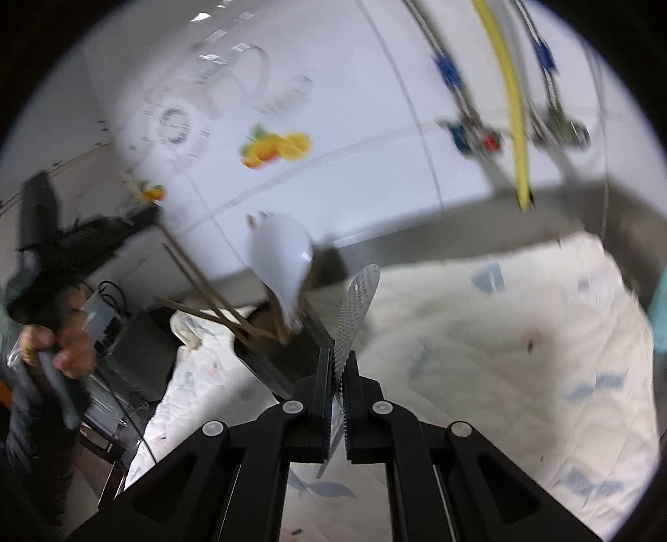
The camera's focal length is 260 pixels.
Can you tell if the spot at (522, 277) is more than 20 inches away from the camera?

nope

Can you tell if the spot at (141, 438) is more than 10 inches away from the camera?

yep

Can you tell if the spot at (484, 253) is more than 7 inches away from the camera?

yep

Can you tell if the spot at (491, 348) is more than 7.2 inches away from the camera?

yep

